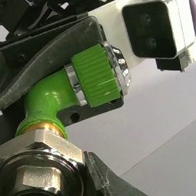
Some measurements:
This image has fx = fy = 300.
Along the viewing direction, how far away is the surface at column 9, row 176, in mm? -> 116mm
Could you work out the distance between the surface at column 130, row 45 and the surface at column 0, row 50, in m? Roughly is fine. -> 0.10m
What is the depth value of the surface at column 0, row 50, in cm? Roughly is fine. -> 22cm
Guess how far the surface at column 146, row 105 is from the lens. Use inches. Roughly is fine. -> 36in
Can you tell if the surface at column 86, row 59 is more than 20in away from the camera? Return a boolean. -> false
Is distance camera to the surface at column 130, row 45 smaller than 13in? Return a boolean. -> true
